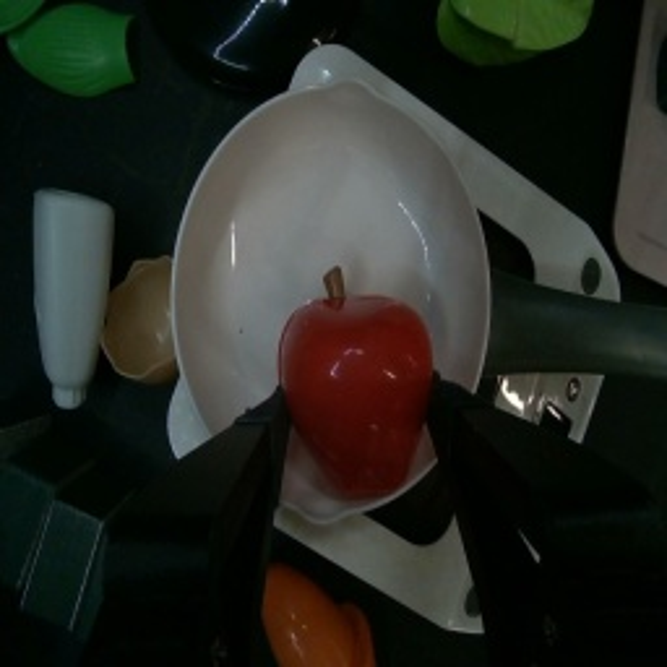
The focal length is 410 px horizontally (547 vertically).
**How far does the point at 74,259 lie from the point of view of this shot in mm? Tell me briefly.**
I'd say 148mm.

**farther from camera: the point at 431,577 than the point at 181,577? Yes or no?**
yes

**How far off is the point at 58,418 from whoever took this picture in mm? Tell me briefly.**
179mm or so.

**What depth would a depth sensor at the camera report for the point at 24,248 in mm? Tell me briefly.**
Somewhere near 175mm.

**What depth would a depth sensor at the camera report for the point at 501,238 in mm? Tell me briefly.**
The camera is 188mm from the point at 501,238.

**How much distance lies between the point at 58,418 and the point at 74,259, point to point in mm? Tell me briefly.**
Just about 64mm.

